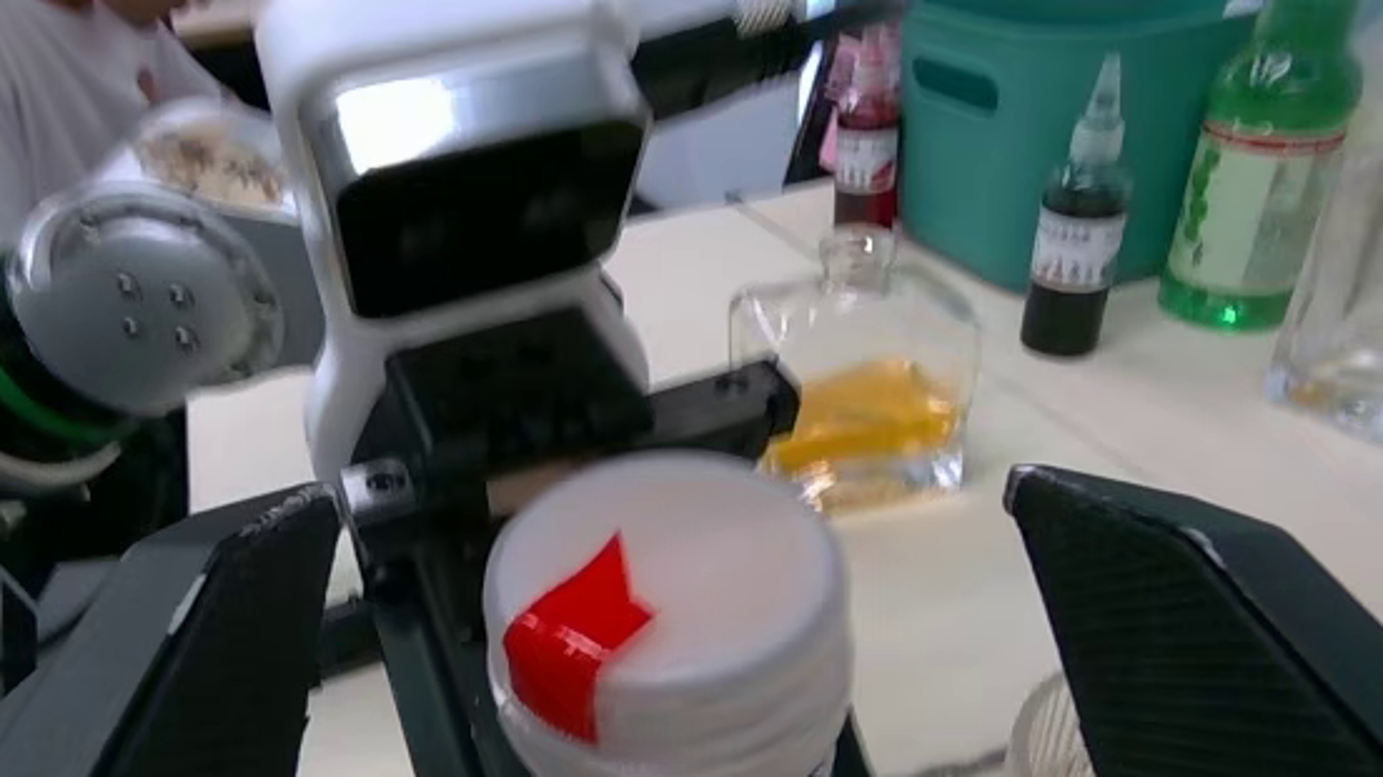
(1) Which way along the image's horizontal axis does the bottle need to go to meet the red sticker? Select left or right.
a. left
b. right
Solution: a
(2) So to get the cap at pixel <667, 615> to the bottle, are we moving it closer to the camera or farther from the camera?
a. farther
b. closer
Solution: a
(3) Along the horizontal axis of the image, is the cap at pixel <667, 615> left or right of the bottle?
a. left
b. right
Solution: a
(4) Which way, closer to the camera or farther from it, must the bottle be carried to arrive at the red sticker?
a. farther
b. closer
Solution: b
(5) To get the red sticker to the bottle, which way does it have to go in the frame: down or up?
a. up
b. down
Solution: a
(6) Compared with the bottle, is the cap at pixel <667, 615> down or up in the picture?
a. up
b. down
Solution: b
